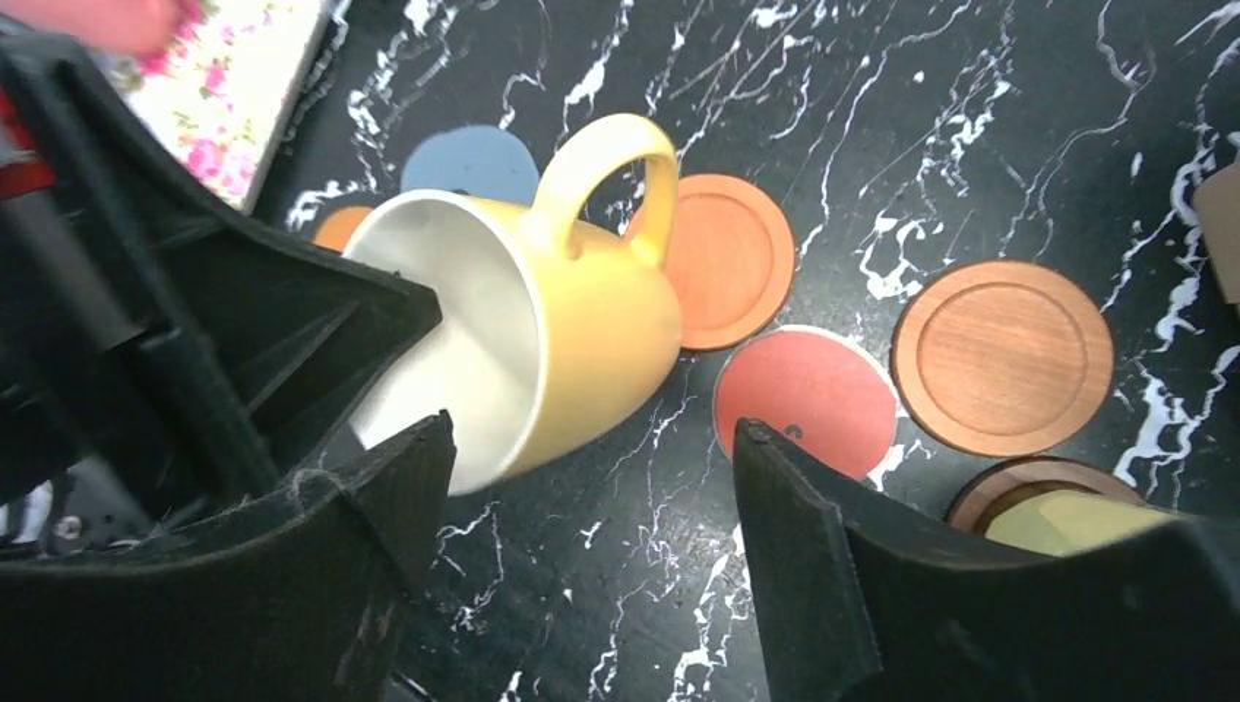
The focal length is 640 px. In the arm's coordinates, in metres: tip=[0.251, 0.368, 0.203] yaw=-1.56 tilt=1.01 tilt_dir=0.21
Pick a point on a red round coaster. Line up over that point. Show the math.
Red round coaster: pixel (803, 380)
Going straight down, the gripper lands at: (707, 427)
Gap right in the picture: about 0.048 m
Gap up in the picture: about 0.022 m
Picture right, in the arm's axes = (cos(yaw), sin(yaw)) = (cos(-1.56), sin(-1.56)) = (0.011, -1.000)
Picture up, in the arm's axes = (-sin(yaw), cos(yaw)) = (1.000, 0.011)
Move = gap right * picture right + gap up * picture up = 0.048 * (0.011, -1.000) + 0.022 * (1.000, 0.011) = (0.023, -0.048) m
New position = tip + move = (0.251, 0.368) + (0.023, -0.048) = (0.274, 0.320) m
Distance to move = sqrt(0.023^2 + (-0.048)^2) = 0.053 m
Lined up before the move (within 0.02 m)? 0.053 >= 0.02, so no
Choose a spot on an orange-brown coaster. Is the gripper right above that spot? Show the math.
Orange-brown coaster: pixel (1000, 350)
Going straight down, the gripper lands at: (707, 427)
Gap right in the picture: about 0.135 m
Gap up in the picture: about 0.035 m
Picture right, in the arm's axes = (cos(yaw), sin(yaw)) = (cos(-1.56), sin(-1.56)) = (0.011, -1.000)
Picture up, in the arm's axes = (-sin(yaw), cos(yaw)) = (1.000, 0.011)
Move = gap right * picture right + gap up * picture up = 0.135 * (0.011, -1.000) + 0.035 * (1.000, 0.011) = (0.036, -0.135) m
New position = tip + move = (0.251, 0.368) + (0.036, -0.135) = (0.287, 0.233) m
Distance to move = sqrt(0.036^2 + (-0.135)^2) = 0.140 m
Lined up (within 0.02 m)? 0.140 >= 0.02, so no
